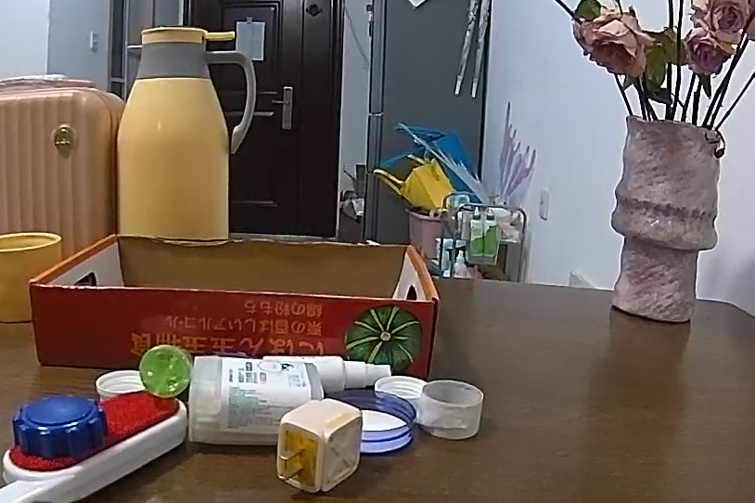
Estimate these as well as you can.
[request] Which direction, right or left in the image, do you nudge the white bottle at column 236, row 399 to move it nearer the blue cap at column 51, row 429?
[reply] Left.
[request] A sideways reach starts at the blue cap at column 51, row 429 and ends at the white bottle at column 236, row 399. Which image direction is that, right or left?
[reply] Right.
